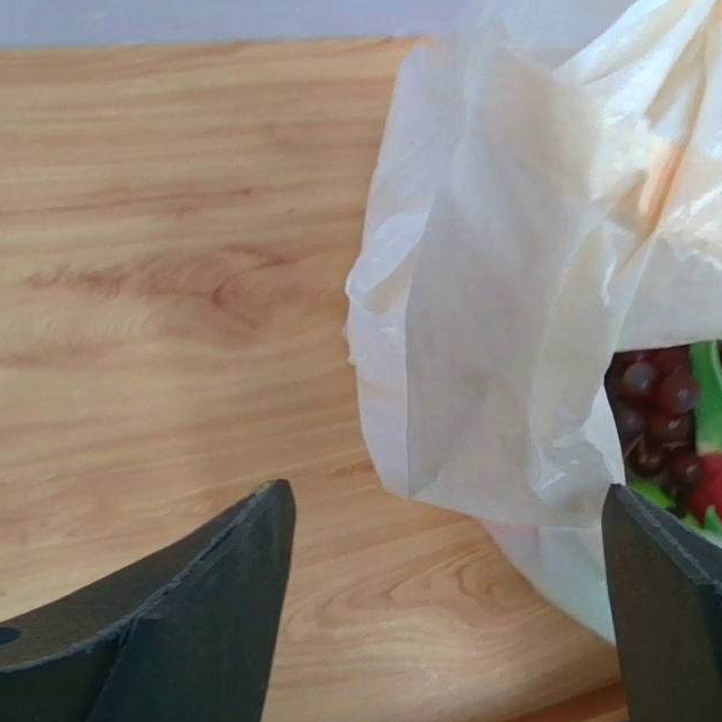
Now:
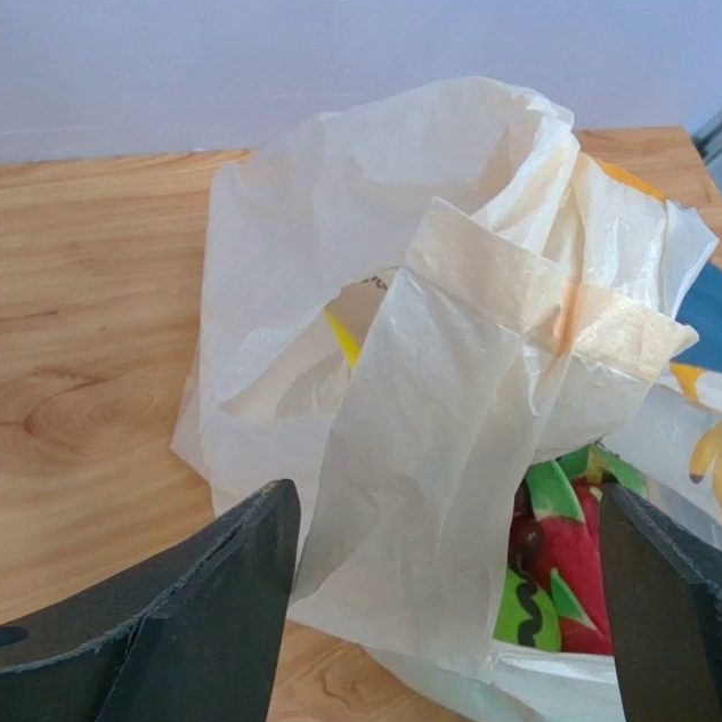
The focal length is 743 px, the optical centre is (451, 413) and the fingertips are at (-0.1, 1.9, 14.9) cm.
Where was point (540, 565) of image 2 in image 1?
[697, 500]
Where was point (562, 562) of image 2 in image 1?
[721, 501]
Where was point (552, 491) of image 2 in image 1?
[721, 425]
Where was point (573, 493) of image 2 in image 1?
out of view
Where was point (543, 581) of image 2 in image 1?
[698, 515]
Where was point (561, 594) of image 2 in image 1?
[715, 531]
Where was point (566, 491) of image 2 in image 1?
out of view
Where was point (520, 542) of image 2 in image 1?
[677, 474]
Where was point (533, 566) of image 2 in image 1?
[689, 499]
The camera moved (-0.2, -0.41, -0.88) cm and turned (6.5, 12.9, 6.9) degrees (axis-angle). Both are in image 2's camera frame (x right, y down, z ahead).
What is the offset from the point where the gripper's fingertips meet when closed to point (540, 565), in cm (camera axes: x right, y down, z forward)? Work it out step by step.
In image 1: (697, 500)
Lens distortion: small
Without the rotation = (697, 500) rotated by (-6.5, -12.9, -6.9) degrees = (538, 561)
Parallax in y = 561 - 565 = -4 px, too small to triangulate
Depth ≈ 40.4 cm
Right of the camera = (x - centre x) · depth / focal length = (540 - 451) · 40.4 / 743 = 4.8 cm
Down from the camera = (y - centre y) · depth / focal length = (565 - 413) · 40.4 / 743 = 8.3 cm
Offset = (right, down, depth) - fingertips = (4.8, 8.3, 40.4) - (-0.1, 1.9, 14.9) = (4.9, 6.4, 25.5) cm
Is that point where the fingertips would close? no
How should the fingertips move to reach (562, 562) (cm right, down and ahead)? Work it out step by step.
In image 1: (721, 501)
Lens distortion: small
Without the rotation = (721, 501) rotated by (-6.5, -12.9, -6.9) degrees = (559, 559)
Parallax in x = 559 - 562 = -3 px, too small to triangulate
Depth ≈ 40.0 cm
Right of the camera = (x - centre x) · depth / focal length = (562 - 451) · 40.0 / 743 = 6.0 cm
Down from the camera = (y - centre y) · depth / focal length = (562 - 413) · 40.0 / 743 = 8.0 cm
Offset = (right, down, depth) - fingertips = (6.0, 8.0, 40.0) - (-0.1, 1.9, 14.9) = (6.1, 6.1, 25.1) cm
Is that point where the fingertips would close? no
